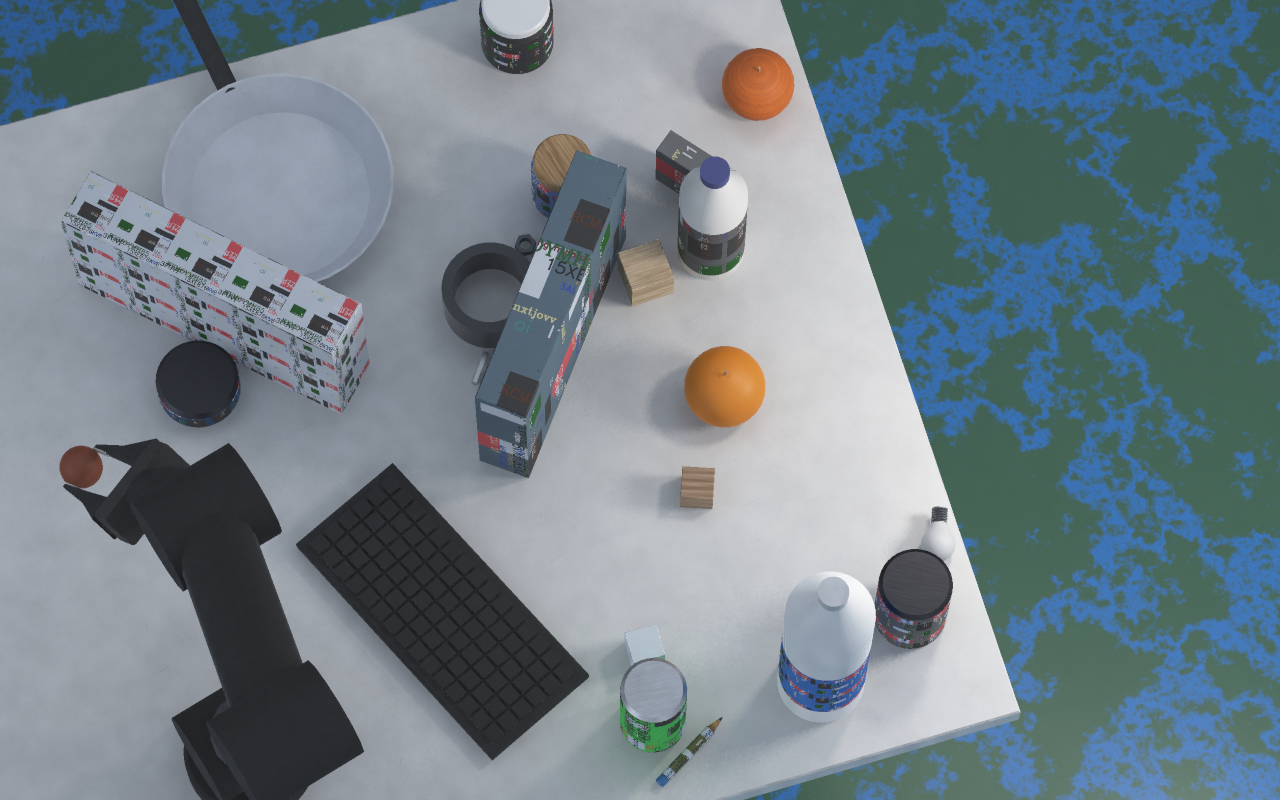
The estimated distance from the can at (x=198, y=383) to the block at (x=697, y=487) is 0.5 m.
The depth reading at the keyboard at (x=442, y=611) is 5.0 m.
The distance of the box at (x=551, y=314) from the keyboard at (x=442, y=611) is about 0.3 m.
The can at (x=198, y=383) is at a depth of 5.1 m.
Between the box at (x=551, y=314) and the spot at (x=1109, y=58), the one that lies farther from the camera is the spot at (x=1109, y=58).
